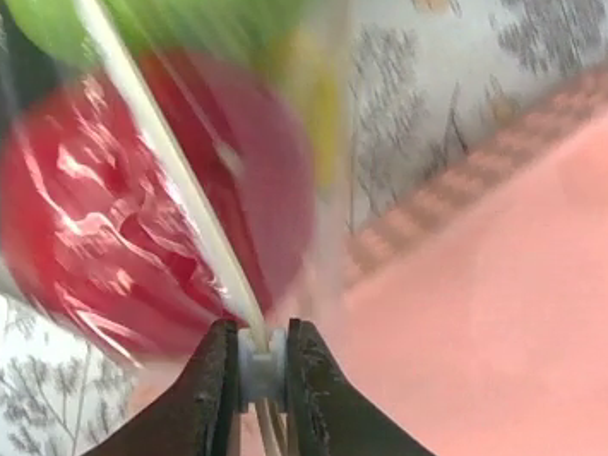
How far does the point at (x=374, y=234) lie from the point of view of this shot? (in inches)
~12.7 in
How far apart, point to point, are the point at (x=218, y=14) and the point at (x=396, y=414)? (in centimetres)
~26.3 cm
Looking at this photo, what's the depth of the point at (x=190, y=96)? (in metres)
~0.146 m
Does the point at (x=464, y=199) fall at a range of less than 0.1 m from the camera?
no
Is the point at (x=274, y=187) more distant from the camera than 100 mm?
yes
